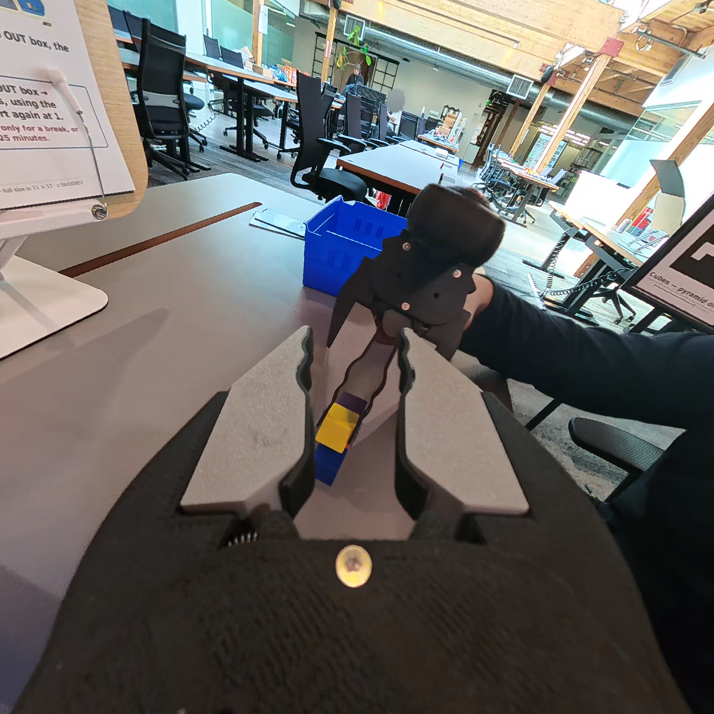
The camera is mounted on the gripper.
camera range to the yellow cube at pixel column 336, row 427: 9 inches.
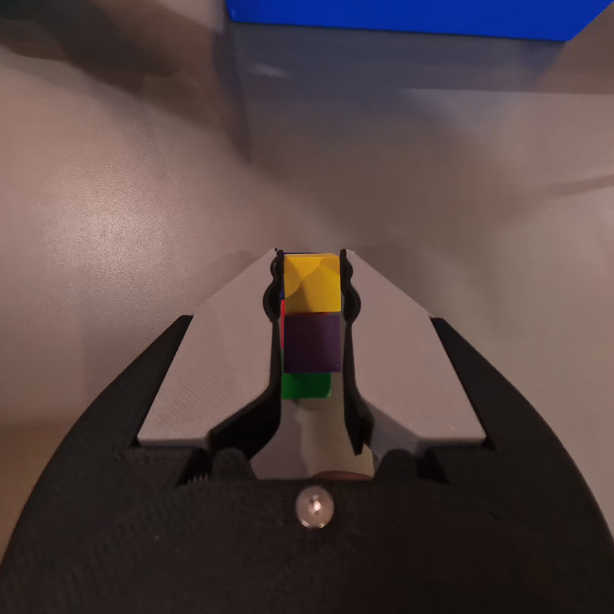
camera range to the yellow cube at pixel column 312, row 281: 6 inches.
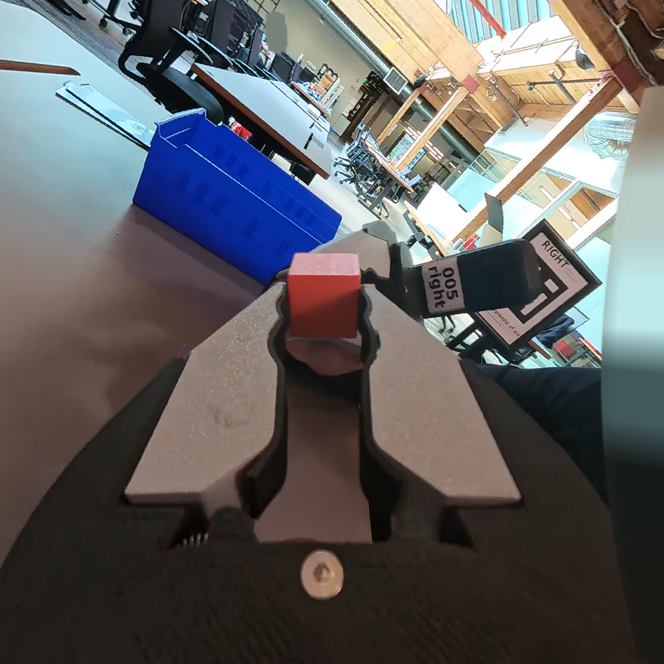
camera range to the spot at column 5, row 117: 15 inches.
